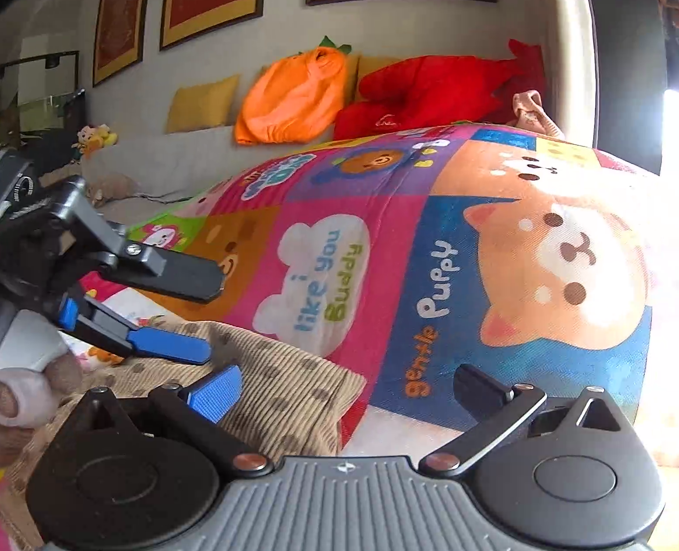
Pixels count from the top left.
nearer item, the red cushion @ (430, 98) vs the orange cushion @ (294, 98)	The red cushion.
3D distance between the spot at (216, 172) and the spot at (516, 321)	1172 millimeters.
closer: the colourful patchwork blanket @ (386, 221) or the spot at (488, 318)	The spot at (488, 318).
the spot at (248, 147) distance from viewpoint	1049 millimeters.
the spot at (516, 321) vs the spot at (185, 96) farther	The spot at (185, 96).
